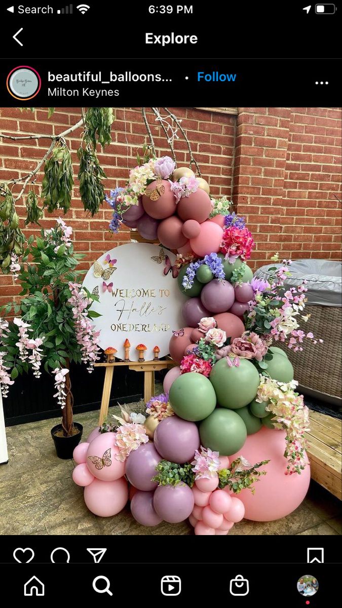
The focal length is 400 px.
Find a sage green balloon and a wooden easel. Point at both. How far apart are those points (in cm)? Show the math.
Sage green balloon: at (192, 396), depth ≈ 209.3 cm
Wooden easel: at (137, 368), depth ≈ 272.2 cm
Offset across the image ≈ 34.4 cm
Depth offset = 272.2 − 209.3 = 62.9 cm
Distance = √(offset across the image² + depth offset²) = √(34.4² + 62.9²) = 71.7 cm
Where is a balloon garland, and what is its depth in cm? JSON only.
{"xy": [210, 374], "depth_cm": 225.1}
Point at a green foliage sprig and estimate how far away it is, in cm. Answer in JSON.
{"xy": [240, 475], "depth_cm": 214.2}
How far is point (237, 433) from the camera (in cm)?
210.9
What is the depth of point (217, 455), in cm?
209.7
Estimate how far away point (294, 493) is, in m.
2.21
